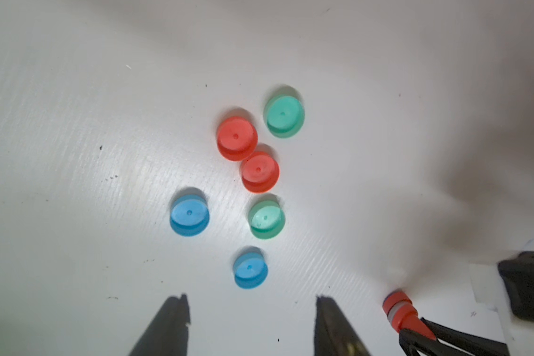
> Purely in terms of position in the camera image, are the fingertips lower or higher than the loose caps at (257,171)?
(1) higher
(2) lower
(2) lower
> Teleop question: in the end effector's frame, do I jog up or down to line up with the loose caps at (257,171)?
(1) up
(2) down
(2) down
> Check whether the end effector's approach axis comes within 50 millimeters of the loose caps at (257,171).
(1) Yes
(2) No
(1) Yes
